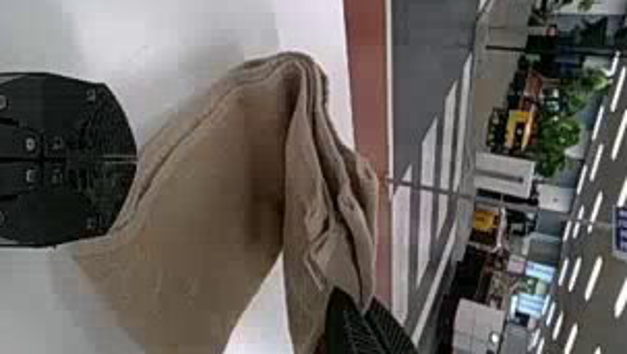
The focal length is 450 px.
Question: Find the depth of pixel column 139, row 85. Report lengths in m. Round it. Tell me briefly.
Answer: Close to 0.3 metres.

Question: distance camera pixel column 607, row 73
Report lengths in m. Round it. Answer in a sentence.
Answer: Pixel column 607, row 73 sits about 12.0 metres away.

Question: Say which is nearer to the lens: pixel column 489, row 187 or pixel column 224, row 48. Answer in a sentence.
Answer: I'd say pixel column 224, row 48.

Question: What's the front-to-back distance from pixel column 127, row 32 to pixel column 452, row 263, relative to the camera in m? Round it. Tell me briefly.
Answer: Estimated 7.9 metres.

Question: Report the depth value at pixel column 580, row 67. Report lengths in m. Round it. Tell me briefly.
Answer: Approximately 12.0 metres.

